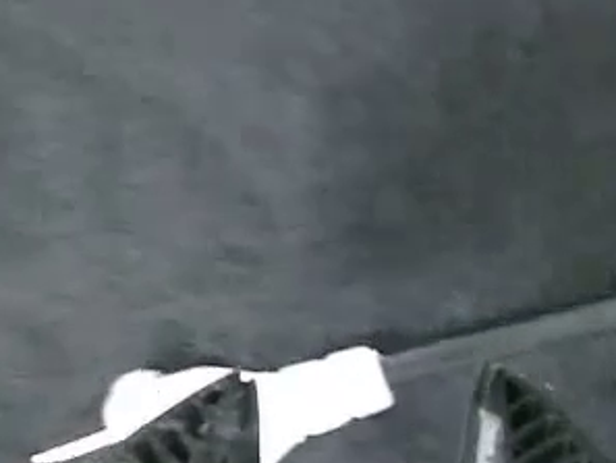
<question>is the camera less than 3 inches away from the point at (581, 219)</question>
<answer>no</answer>
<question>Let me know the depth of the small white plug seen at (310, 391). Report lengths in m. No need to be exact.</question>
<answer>0.15 meters</answer>
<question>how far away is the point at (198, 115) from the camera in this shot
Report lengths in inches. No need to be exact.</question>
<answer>5 inches</answer>
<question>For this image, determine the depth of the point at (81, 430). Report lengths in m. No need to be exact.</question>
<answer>0.16 meters</answer>
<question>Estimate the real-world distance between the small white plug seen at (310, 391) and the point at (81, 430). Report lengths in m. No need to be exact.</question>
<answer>0.04 meters</answer>
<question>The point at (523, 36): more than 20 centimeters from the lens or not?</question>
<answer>no</answer>
